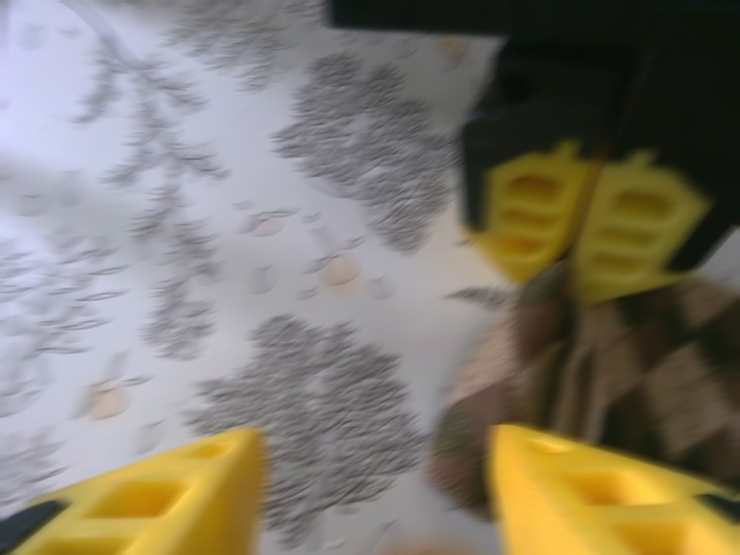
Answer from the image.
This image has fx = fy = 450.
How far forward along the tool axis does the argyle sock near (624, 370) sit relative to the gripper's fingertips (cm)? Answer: Approximately 3.6 centimeters
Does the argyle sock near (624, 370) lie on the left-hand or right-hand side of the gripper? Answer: Right
